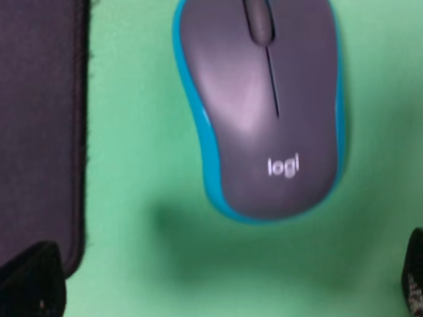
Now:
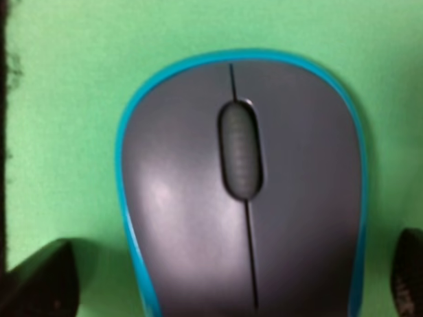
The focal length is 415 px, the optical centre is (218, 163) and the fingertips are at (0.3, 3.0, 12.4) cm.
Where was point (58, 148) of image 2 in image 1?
[128, 47]
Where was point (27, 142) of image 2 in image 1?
[105, 44]
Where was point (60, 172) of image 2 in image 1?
[130, 64]
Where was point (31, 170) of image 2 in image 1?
[108, 65]
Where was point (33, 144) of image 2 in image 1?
[109, 45]
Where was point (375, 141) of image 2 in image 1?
[345, 34]
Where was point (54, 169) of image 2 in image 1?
[125, 62]
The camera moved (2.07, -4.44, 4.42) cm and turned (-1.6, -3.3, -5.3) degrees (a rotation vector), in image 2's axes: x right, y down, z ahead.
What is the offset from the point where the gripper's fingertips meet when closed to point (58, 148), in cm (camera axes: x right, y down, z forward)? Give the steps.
Same point in image 1: (128, 47)
Lens distortion: small
Without the rotation = (128, 47) rotated by (1.6, 3.3, 5.3) degrees = (164, 29)
Shift in y = 29 - 148 = -119 px
Pixels from centre = 29 - 163 = -134 px
Depth = (focal length · move down - pixels from centre · move ahead) / shift = (415 · (-4.44) - (-134) · 4.42) / (-119) = (-1842.6 - (-592.28)) / (-119) = -1250.32 / (-119) = 10.5 cm
Right of the camera = (x - centre x) · depth / focal length = (58 - 218) · 10.5 / 415 = -4.0 cm
Down from the camera = (y - centre y) · depth / focal length = (148 - 163) · 10.5 / 415 = -0.4 cm
Offset = (right, down, depth) - fingertips = (-4.0, -0.4, 10.5) - (0.3, 3.0, 12.4) = (-4.3, -3.4, -1.9) cm
Would the fingertips close on that exact spot? no
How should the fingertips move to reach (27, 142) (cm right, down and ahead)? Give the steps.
Same point in image 1: (105, 44)
Lens distortion: small
Without the rotation = (105, 44) rotated by (1.6, 3.3, 5.3) degrees = (141, 24)
Shift in y = 24 - 142 = -118 px
Pixels from centre = 24 - 163 = -139 px
Depth = (focal length · move down - pixels from centre · move ahead) / shift = (415 · (-4.44) - (-139) · 4.42) / (-118) = (-1842.6 - (-614.38)) / (-118) = -1228.22 / (-118) = 10.4 cm
Right of the camera = (x - centre x) · depth / focal length = (27 - 218) · 10.4 / 415 = -4.8 cm
Down from the camera = (y - centre y) · depth / focal length = (142 - 163) · 10.4 / 415 = -0.5 cm
Offset = (right, down, depth) - fingertips = (-4.8, -0.5, 10.4) - (0.3, 3.0, 12.4) = (-5.1, -3.5, -2.0) cm
Would the fingertips close on that exact spot? no
